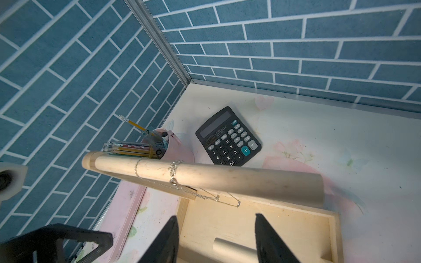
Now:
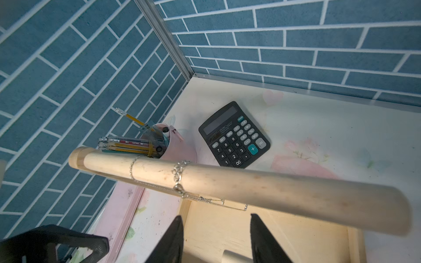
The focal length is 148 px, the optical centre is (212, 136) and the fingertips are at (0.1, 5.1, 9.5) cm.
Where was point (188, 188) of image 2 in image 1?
[181, 181]
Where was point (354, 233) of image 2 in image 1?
[333, 224]
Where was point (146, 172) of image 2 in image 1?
[148, 170]
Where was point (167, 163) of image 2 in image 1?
[165, 163]
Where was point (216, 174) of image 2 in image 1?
[202, 169]
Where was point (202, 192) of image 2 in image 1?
[191, 184]
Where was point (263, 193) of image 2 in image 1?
[234, 182]
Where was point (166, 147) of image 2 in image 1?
[165, 150]
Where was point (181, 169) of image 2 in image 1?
[175, 167]
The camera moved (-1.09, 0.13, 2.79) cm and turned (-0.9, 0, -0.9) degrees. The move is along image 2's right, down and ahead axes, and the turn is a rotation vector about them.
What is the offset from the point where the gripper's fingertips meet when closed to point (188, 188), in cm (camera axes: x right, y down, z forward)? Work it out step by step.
Match in image 1: (181, 181)
Lens distortion: small
With the camera's turn undone = (181, 181) rotated by (0.9, 0, 0.9) degrees = (180, 178)
Shift in y = 178 - 188 = -10 px
Pixels from centre = 178 - 136 = 42 px
Depth = (focal length * move down - pixels from centre * move ahead) / shift = (148 * 0.13 - 42 * 2.79) / (-10) = (19.24 - 117.18) / (-10) = -97.94 / (-10) = 9.8 cm
Right of the camera ≈ -1.6 cm
Down from the camera ≈ 3.2 cm
Offset = (right, down, depth) - fingertips = (-1.6, 3.2, 9.8) - (0.1, 5.1, 9.5) = (-1.7, -1.9, 0.3) cm
Would the fingertips close on that exact spot? maybe
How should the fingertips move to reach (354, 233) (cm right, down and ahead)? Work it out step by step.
Match in image 1: (333, 224)
Lens distortion: small
With the camera's turn undone = (333, 224) rotated by (0.9, 0, 0.9) degrees = (331, 223)
Shift in x = 331 - 354 = -23 px
Pixels from centre = 331 - 212 = 119 px
Depth = (focal length * move right - pixels from centre * move ahead) / shift = (148 * (-1.09) - 119 * 2.79) / (-23) = (-161.32 - 332.01) / (-23) = -493.33 / (-23) = 21.4 cm
Right of the camera ≈ 20.7 cm
Down from the camera ≈ 13.1 cm
Offset = (right, down, depth) - fingertips = (20.7, 13.1, 21.4) - (0.1, 5.1, 9.5) = (20.6, 8.0, 11.9) cm
Would the fingertips close on that exact spot? no
